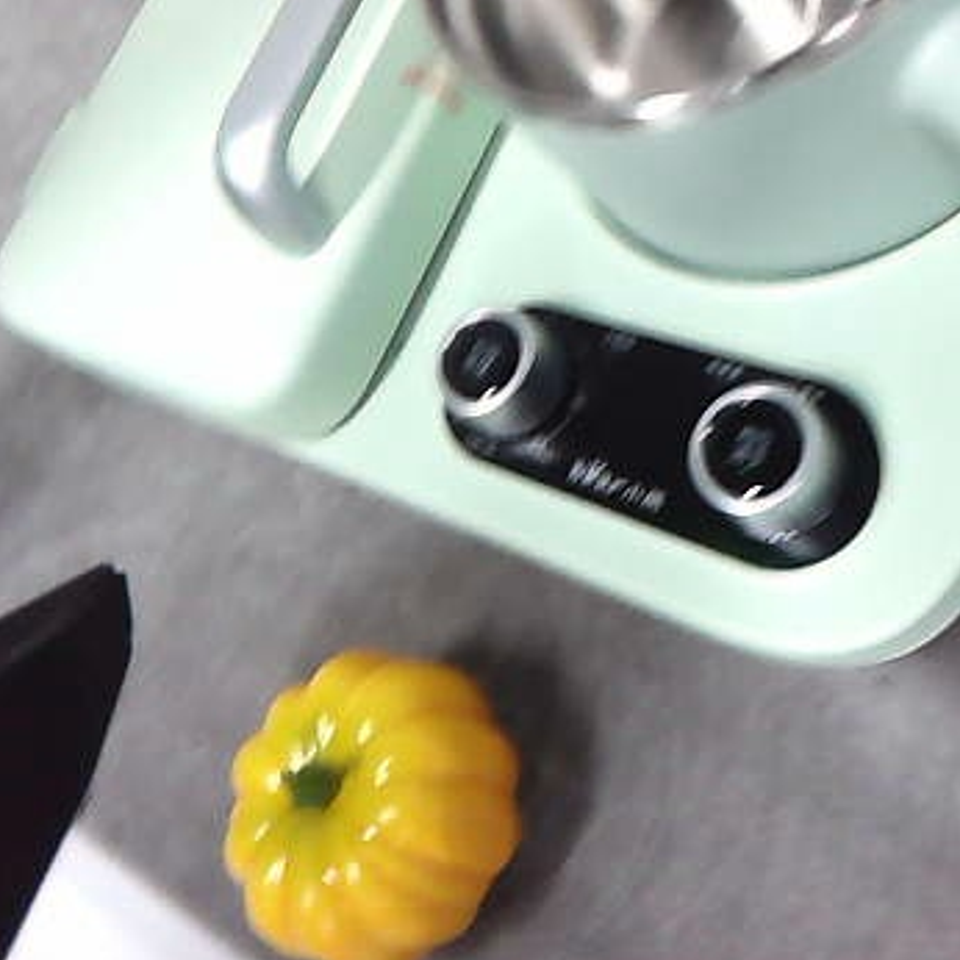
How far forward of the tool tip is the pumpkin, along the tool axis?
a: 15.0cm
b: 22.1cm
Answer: a
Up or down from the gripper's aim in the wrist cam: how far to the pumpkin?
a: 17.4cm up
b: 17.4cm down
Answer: b
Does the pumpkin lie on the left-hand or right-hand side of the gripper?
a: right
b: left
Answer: b
